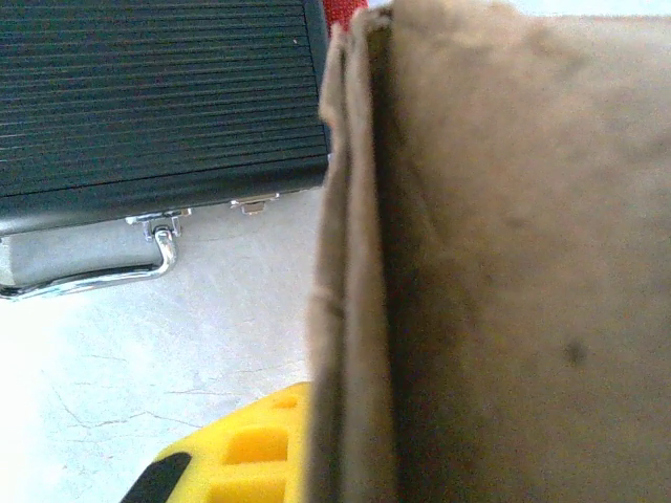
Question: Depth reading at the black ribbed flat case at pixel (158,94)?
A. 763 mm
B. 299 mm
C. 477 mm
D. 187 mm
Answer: D.

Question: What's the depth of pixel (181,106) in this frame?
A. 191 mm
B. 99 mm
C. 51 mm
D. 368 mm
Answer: A.

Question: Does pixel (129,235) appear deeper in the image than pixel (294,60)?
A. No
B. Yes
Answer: B.

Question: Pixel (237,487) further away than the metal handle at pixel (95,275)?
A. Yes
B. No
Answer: B.

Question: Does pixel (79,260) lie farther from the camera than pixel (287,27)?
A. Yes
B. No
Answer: A.

